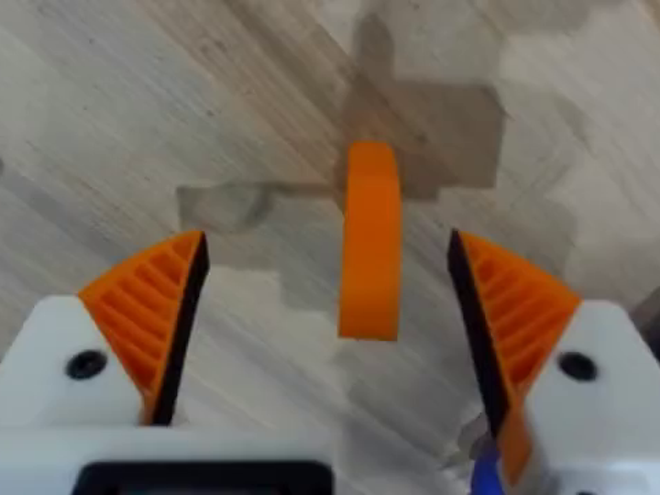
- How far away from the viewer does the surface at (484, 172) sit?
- 9.1 inches.
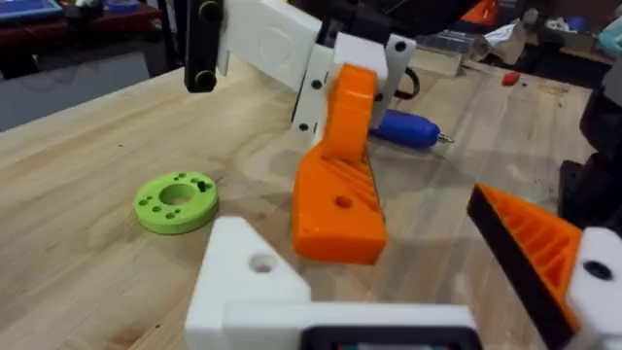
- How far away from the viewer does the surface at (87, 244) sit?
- 14.0 inches.
